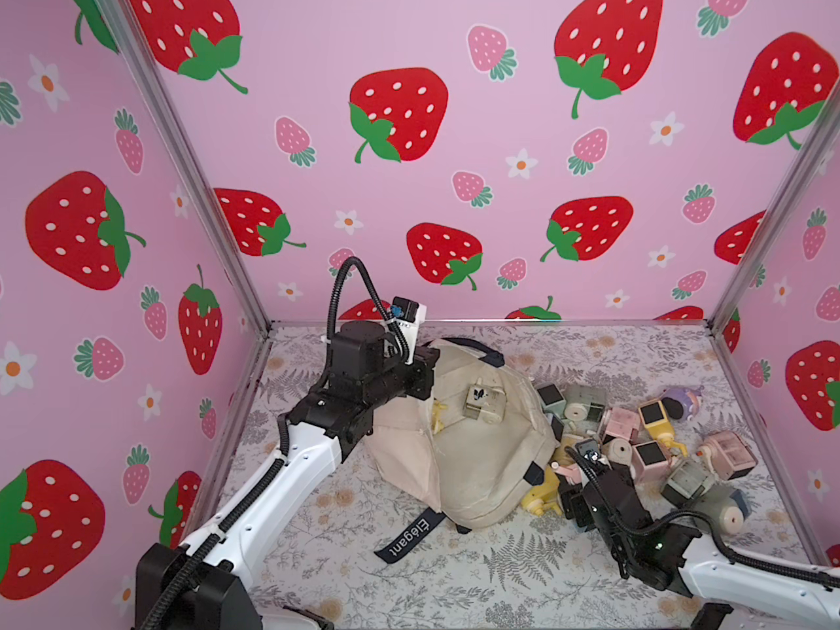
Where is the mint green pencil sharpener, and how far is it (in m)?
(552, 399), 0.995 m
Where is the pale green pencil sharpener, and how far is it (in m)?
(691, 475), 0.907 m
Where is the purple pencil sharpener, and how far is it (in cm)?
(682, 402), 100.0 cm
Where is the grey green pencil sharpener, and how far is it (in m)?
(585, 406), 1.006 m
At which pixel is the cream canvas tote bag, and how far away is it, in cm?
(466, 442), 103.6 cm
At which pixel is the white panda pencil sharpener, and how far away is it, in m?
(483, 403), 1.013 m
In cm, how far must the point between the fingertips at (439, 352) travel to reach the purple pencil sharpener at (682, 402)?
54.6
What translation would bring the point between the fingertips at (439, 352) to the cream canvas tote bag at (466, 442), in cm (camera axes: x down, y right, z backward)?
18.6, 4.5, -24.2
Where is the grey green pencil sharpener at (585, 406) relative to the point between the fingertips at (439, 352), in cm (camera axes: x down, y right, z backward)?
10.6, 29.6, -21.2
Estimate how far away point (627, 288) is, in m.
1.20
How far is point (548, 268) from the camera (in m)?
1.15
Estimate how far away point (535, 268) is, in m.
1.15
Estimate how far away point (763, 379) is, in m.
1.09
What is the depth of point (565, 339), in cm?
121.1
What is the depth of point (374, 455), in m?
0.92
